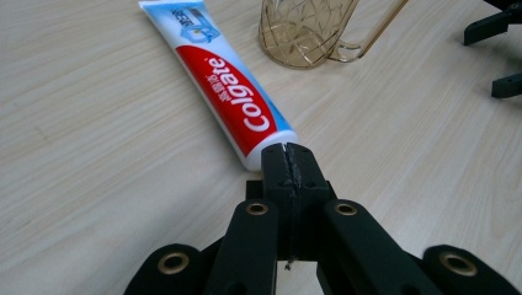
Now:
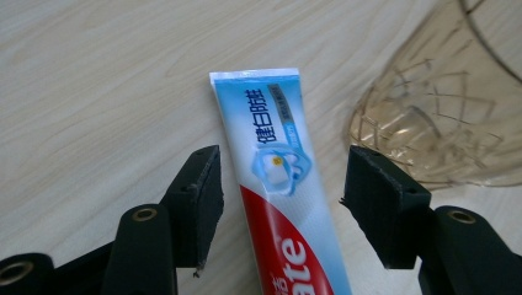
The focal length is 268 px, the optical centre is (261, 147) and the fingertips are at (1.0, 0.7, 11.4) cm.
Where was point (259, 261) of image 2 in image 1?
[194, 76]
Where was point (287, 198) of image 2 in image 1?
[207, 44]
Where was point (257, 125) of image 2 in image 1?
[179, 19]
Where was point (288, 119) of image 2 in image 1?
[200, 15]
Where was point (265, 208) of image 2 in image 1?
[193, 49]
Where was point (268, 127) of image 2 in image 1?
[187, 19]
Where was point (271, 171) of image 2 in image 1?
[194, 35]
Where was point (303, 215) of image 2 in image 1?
[218, 49]
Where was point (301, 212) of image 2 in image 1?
[216, 48]
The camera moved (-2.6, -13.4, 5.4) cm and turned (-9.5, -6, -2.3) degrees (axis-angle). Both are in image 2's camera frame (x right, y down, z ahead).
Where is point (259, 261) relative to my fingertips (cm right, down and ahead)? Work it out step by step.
In image 1: (194, 76)
Lens distortion: small
With the camera's turn undone = (194, 76) rotated by (9.5, 6, 2.3) degrees = (224, 26)
Shift in y = 26 - 261 = -235 px
Pixels from centre = 26 - 147 = -121 px
Depth = (focal length × move down - pixels from centre × move ahead) / shift = (268 × (-13.4) - (-121) × 5.4) / (-235) = (-3591.2 - (-653.4)) / (-235) = -2937.8 / (-235) = 12.5 cm
Right of the camera = (x - centre x) × depth / focal length = (259 - 261) × 12.5 / 268 = -0.1 cm
Down from the camera = (y - centre y) × depth / focal length = (261 - 147) × 12.5 / 268 = 5.3 cm
Offset = (right, down, depth) - fingertips = (-0.1, 5.3, 12.5) - (1.0, 0.7, 11.4) = (-1.1, 4.6, 1.1) cm
Between the fingers? no
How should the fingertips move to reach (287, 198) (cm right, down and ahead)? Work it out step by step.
In image 1: (207, 44)
Lens distortion: small
With the camera's turn undone = (207, 44) rotated by (9.5, 6, 2.3) degrees = (238, -11)
Shift in y = -11 - 198 = -209 px
Pixels from centre = -11 - 147 = -158 px
Depth = (focal length × move down - pixels from centre × move ahead) / shift = (268 × (-13.4) - (-158) × 5.4) / (-209) = (-3591.2 - (-853.2)) / (-209) = -2738 / (-209) = 13.1 cm
Right of the camera = (x - centre x) × depth / focal length = (287 - 261) × 13.1 / 268 = 1.3 cm
Down from the camera = (y - centre y) × depth / focal length = (198 - 147) × 13.1 / 268 = 2.5 cm
Offset = (right, down, depth) - fingertips = (1.3, 2.5, 13.1) - (1.0, 0.7, 11.4) = (0.3, 1.8, 1.7) cm
Between the fingers? no
